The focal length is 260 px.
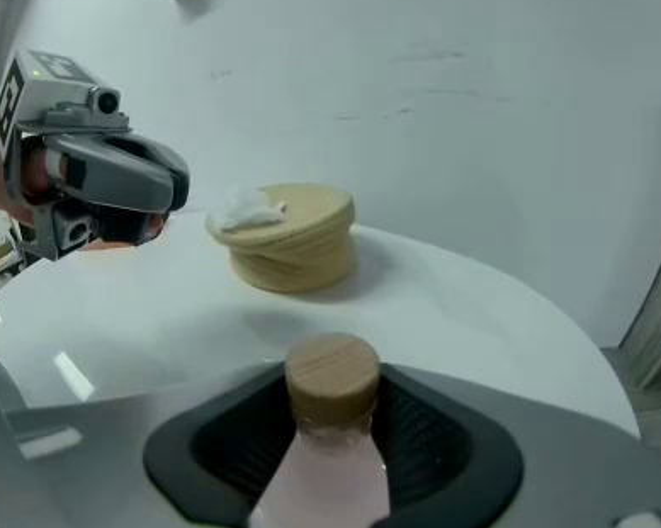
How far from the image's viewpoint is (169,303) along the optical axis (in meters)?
0.33

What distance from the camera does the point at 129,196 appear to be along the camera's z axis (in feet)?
0.43

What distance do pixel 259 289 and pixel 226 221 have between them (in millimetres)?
105

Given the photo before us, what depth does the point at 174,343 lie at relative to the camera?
26.5 cm

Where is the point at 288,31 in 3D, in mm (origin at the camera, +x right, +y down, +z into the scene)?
(-82, -427, 362)

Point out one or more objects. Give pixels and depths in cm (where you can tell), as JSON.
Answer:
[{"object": "round wooden cap", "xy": [335, 382], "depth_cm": 8.7}, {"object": "small bottle", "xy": [330, 483]}]

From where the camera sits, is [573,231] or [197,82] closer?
[573,231]

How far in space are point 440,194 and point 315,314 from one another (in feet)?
1.07

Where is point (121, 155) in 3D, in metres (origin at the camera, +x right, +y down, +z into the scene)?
(-0.136, -0.067, 0.130)

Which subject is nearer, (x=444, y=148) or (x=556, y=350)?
(x=556, y=350)

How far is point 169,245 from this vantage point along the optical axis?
502 millimetres

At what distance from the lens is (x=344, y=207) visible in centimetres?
26.0

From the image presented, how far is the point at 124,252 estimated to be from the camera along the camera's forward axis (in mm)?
507

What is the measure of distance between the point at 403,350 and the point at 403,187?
0.33 metres

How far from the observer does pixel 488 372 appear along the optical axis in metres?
0.18

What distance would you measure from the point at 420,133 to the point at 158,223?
1.339ft

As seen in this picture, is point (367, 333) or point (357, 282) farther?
point (357, 282)

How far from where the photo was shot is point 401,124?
1.296 feet
